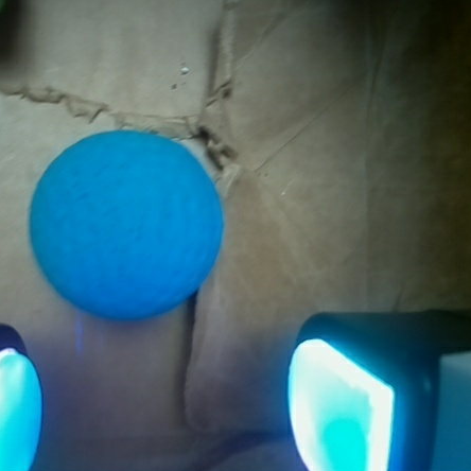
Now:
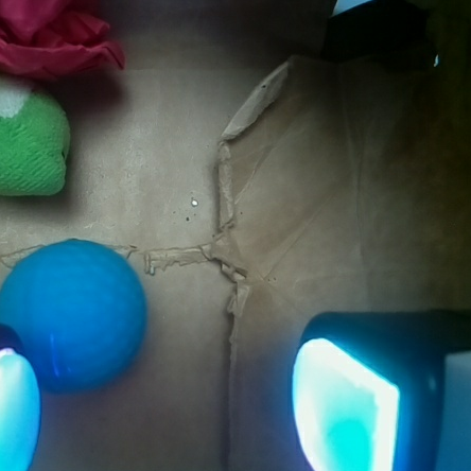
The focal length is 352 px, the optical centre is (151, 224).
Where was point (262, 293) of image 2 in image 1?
[250, 186]
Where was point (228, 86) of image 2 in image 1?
out of view
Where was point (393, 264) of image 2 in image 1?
[399, 181]
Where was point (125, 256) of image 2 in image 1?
[93, 114]
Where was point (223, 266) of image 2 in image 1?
[209, 143]
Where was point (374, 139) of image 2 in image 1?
[396, 36]
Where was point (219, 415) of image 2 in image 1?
[178, 324]
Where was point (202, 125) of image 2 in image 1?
out of view
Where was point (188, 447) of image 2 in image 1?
[135, 359]
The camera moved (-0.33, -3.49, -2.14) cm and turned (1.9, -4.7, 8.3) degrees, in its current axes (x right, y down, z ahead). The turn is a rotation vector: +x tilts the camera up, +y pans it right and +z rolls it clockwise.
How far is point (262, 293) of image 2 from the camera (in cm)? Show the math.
Match in image 1: (250, 186)
Lens distortion: small
With the camera's turn undone = (250, 186) rotated by (-1.9, 4.7, -8.3) degrees = (276, 181)
Shift in y = 181 − 293 = -112 px
Pixels from centre = 181 − 224 = -43 px
Depth = (focal length × move down − pixels from centre × move ahead) / shift = (352 × (-3.49) − (-43) × (-2.14)) / (-112) = (-1228.48 − 92.02) / (-112) = -1320.5 / (-112) = 11.8 cm
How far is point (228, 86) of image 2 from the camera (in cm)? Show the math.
Match in image 1: out of view, so can't triangulate
Depth ≈ 12.2 cm
